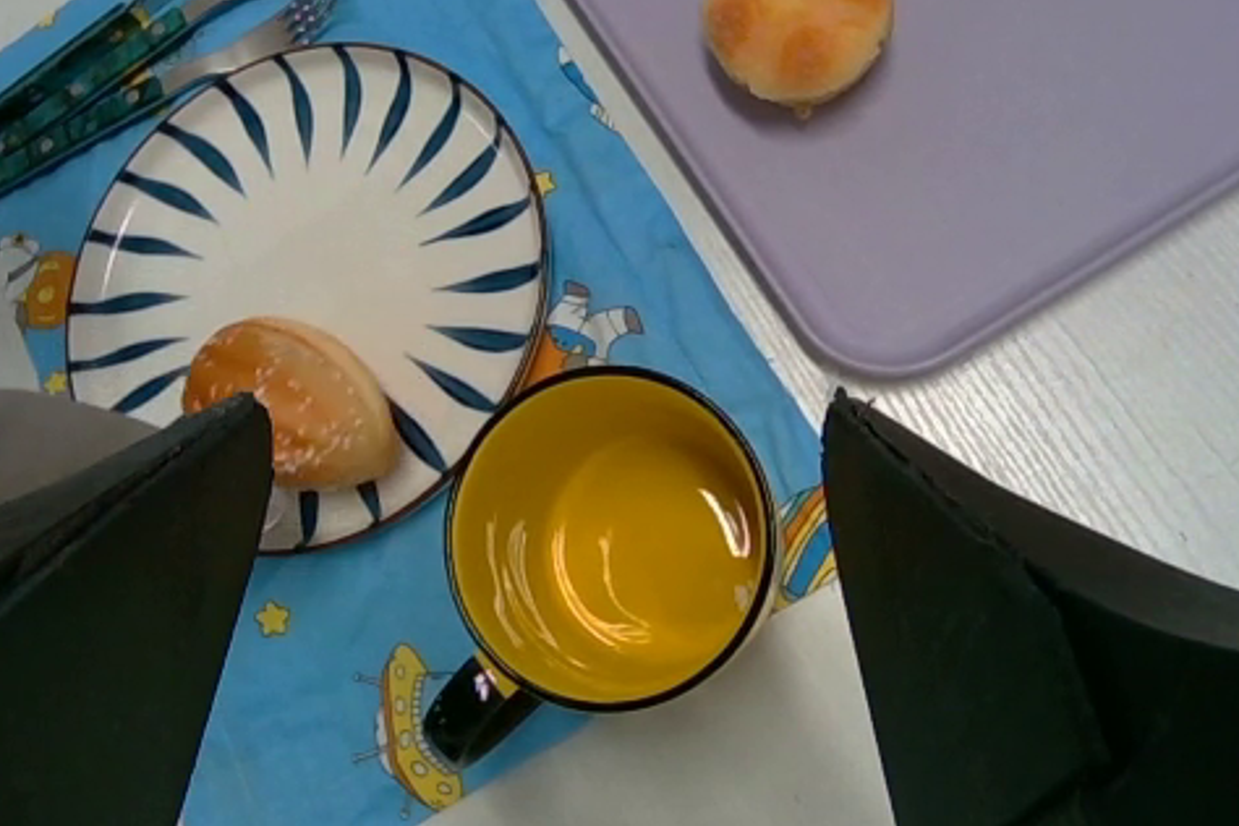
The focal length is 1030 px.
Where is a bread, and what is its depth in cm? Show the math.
Position in the image: (288, 401)
Edge pixels: (211, 336), (388, 475)
Size in pixels = √((388 − 211)² + (475 − 336)²) = 225 px
Real size ≈ 7.9 cm
Depth = focal length × real size / size in pixels = 1030 × 7.9 / 225 = 36.2 cm
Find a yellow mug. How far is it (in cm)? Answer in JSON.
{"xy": [607, 542], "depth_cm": 33.5}
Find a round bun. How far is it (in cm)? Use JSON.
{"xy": [798, 14], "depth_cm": 34.5}
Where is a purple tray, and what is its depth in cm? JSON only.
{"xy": [1112, 111], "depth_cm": 34.6}
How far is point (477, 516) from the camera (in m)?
0.284
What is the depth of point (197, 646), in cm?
12.1
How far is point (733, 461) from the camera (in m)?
0.299
